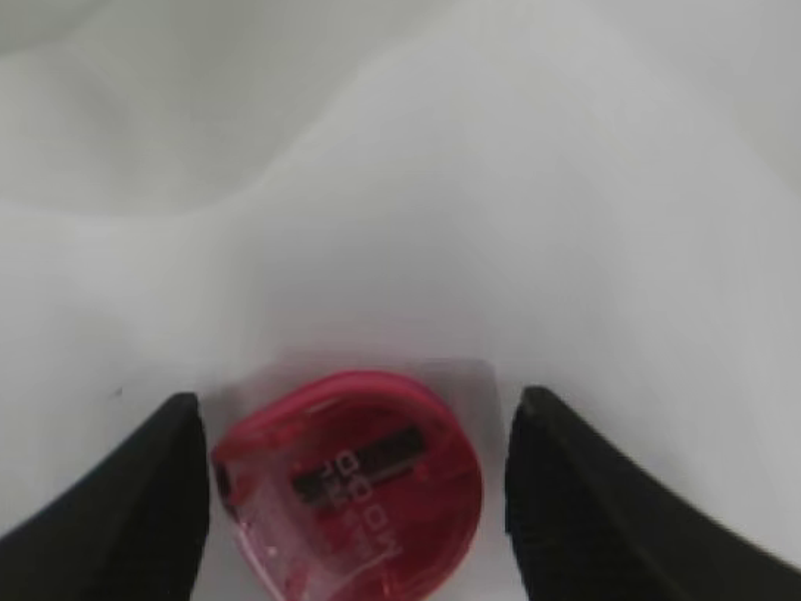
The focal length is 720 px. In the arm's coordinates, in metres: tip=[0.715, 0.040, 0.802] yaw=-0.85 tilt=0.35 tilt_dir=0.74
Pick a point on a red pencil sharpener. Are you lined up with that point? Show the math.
Red pencil sharpener: at (346, 497)
Going straight down, the gripper lands at: (353, 411)
Offset right in the image ≈ -0.001 m
Offset up in the image ≈ -0.011 m
Image right, in the arm's axes = (cos(yaw), sin(yaw)) = (cos(-0.85), sin(-0.85)) = (0.660, -0.751)
Image up, in the arm's axes = (-sin(yaw), cos(yaw)) = (0.751, 0.660)
Move = offset right × image right + offset up × image up = -0.001 × (0.660, -0.751) + (-0.011) × (0.751, 0.660) = (-0.009, -0.007) m
New position = tip + move = (0.715, 0.040) + (-0.009, -0.007) = (0.706, 0.033) m
Length of the move = √((-0.009)² + (-0.007)²) = 0.011 m
Lined up (within 0.02 m)? 0.011 < 0.02, so yes
